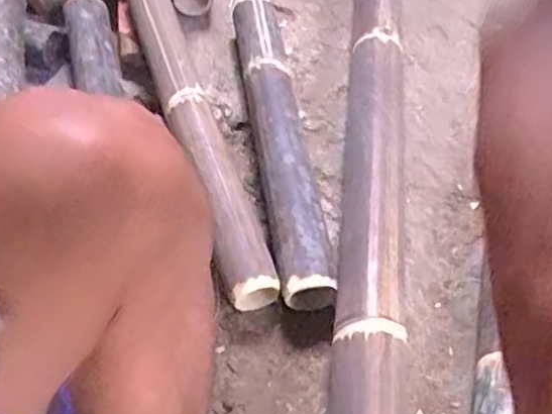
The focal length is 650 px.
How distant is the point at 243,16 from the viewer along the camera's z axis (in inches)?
41.23

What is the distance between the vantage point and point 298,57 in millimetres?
1071

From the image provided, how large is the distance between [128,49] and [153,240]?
29.35 inches

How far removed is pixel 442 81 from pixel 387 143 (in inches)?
10.47

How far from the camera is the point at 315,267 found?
757mm

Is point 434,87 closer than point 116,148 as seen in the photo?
No

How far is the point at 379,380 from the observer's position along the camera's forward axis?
0.648 meters

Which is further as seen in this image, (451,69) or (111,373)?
(451,69)

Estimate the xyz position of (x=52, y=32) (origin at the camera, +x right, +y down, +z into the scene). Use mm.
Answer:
(-337, -263, 1002)

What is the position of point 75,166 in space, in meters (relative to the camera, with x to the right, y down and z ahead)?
(-0.092, -0.019, 0.301)

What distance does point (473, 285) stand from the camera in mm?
796

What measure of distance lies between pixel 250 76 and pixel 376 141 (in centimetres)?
24.2

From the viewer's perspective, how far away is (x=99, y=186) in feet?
0.981

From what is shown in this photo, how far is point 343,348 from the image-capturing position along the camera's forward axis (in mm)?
665

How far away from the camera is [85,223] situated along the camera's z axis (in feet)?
0.981

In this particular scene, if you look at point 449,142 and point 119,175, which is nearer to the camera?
point 119,175

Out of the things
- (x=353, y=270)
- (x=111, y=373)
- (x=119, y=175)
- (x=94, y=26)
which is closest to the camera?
(x=119, y=175)

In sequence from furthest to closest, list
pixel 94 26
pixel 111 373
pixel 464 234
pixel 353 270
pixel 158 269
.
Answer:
pixel 94 26, pixel 464 234, pixel 353 270, pixel 111 373, pixel 158 269

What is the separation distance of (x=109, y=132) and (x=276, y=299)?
481 mm

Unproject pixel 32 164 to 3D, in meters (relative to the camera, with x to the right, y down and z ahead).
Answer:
(-0.112, -0.020, 0.303)

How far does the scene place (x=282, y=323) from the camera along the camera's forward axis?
78.3 cm

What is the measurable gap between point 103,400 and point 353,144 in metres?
0.602

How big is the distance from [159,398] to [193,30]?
0.827 meters
